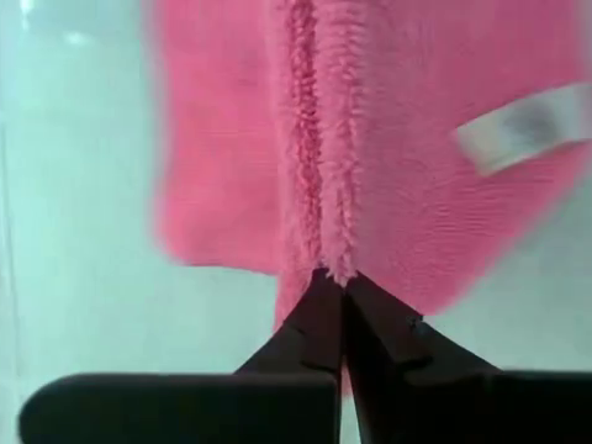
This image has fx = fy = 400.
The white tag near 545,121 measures 0.8 in across.
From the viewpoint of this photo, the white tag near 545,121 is 5.5 in away.
